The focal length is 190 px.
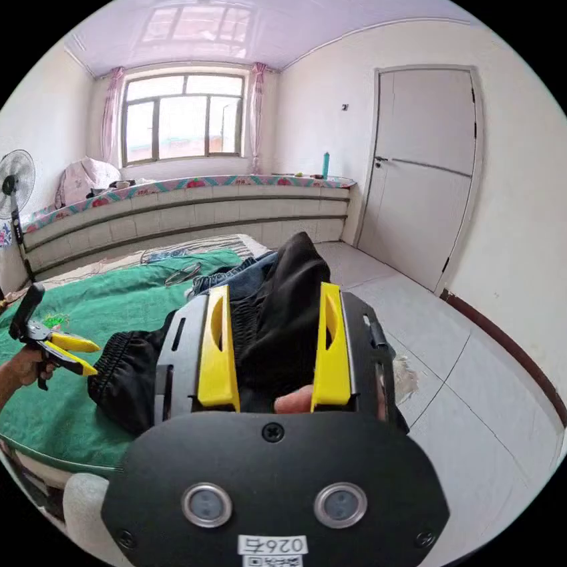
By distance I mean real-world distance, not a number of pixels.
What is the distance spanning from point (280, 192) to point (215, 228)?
68.9cm

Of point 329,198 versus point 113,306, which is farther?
point 329,198

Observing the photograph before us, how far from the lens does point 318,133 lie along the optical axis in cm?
216.5

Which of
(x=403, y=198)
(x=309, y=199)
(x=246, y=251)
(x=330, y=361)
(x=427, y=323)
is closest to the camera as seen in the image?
(x=330, y=361)

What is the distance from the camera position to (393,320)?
1.137 meters

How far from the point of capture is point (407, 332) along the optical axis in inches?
40.72

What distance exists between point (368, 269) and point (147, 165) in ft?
12.297

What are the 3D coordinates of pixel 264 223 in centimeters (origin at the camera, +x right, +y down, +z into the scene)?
(-17.8, -57.8, 174.7)

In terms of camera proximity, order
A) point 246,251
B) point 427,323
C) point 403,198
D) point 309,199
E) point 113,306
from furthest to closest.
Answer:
point 309,199
point 403,198
point 427,323
point 246,251
point 113,306

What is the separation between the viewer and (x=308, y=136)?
234.6cm

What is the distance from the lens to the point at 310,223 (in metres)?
2.009

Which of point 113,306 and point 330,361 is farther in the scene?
point 113,306

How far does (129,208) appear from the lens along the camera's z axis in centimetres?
108.1

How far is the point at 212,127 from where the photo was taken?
267.7 centimetres

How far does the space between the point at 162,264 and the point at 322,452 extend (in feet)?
2.629

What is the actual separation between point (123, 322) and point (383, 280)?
1.800 m

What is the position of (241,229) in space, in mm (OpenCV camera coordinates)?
(-385, -498, 1658)

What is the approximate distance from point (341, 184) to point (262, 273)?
6.664 ft

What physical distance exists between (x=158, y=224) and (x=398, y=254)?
221.8 centimetres

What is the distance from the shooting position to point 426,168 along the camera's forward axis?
1.179 metres

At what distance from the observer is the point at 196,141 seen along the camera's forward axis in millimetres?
2677

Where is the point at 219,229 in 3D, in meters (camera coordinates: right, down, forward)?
(-0.562, -0.478, 1.556)

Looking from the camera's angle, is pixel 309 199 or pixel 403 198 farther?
pixel 309 199
